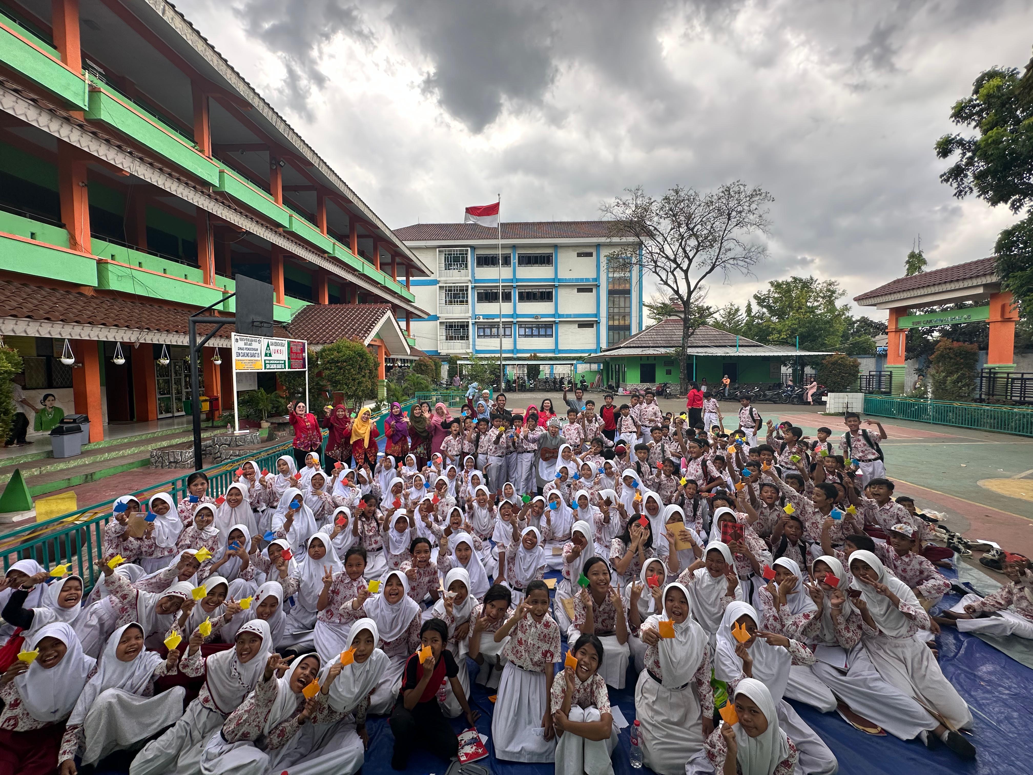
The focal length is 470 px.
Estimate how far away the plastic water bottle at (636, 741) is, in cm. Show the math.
Opposite edges: (634, 719), (638, 769)
Physical size ≈ 34.1 cm
Apparent size = √((638 - 634)² + (769 - 719)²) = 50 px
Depth = focal length · physical size / apparent size = 470 · 34.1 / 50 = 320.5 cm
